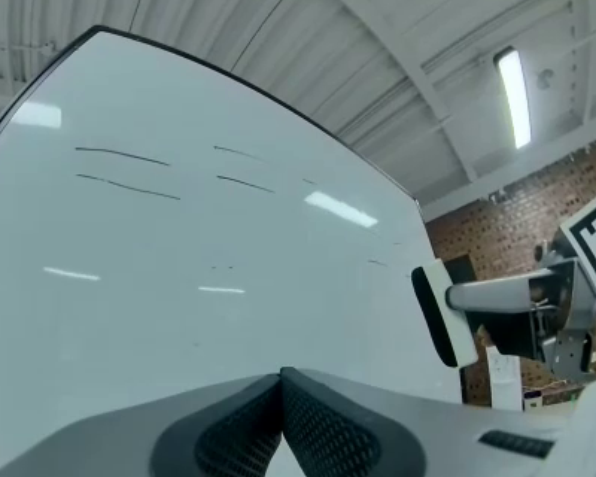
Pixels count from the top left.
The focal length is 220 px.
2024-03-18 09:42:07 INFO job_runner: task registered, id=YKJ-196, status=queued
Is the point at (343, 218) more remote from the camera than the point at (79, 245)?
yes
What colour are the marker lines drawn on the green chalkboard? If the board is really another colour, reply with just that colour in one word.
White
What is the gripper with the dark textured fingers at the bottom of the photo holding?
It isn't holding anything; its fingers are empty.
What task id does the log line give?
The task id in the log line is YKJ-196.
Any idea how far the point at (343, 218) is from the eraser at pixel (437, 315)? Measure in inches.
approx. 11.8 inches
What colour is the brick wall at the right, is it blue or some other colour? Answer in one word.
Brown
